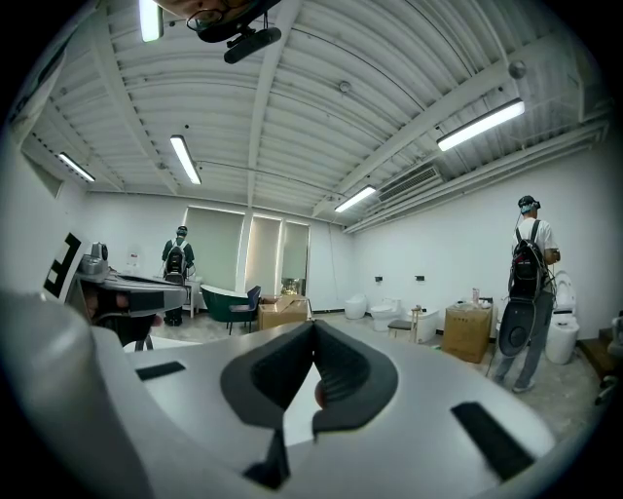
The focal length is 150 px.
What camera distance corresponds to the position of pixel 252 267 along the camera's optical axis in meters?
3.831

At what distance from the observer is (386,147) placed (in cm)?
176.0

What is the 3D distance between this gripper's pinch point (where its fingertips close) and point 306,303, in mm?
2607

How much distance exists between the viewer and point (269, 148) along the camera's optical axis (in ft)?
6.794

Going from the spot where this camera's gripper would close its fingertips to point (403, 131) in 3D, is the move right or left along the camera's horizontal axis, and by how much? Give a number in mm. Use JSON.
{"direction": "right", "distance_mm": 1188}

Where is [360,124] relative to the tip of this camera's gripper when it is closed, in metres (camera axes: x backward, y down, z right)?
(-1.463, -1.722, 0.618)

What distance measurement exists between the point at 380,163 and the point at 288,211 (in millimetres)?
2722

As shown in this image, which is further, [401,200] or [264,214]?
[264,214]

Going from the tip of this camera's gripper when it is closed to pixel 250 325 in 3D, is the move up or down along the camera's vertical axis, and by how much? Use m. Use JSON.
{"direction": "down", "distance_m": 1.318}

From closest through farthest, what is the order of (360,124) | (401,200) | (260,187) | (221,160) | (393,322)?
1. (360,124)
2. (393,322)
3. (221,160)
4. (401,200)
5. (260,187)

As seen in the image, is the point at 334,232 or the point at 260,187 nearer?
the point at 260,187

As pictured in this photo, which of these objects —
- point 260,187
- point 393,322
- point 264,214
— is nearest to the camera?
point 393,322

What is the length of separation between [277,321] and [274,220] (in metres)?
2.901

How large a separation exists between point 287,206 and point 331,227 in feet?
5.461

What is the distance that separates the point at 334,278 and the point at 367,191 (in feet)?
9.628

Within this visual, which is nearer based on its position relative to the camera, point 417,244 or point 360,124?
point 360,124

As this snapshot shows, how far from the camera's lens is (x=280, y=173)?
2731 mm

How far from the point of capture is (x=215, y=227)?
3.521 m

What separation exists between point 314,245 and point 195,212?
3.626 meters

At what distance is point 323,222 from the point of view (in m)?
4.837

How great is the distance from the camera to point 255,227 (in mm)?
3983

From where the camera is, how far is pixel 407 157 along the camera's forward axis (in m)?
1.992

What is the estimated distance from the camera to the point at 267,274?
398.6 centimetres

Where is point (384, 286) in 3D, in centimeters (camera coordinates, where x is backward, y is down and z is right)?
(-364.7, 98.6, 186.9)

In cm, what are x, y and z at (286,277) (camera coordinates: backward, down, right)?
(-422.0, 82.7, -82.8)

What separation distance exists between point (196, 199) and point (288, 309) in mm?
3815

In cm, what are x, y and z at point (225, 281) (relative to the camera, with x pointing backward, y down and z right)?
(-347.5, 84.4, -235.5)
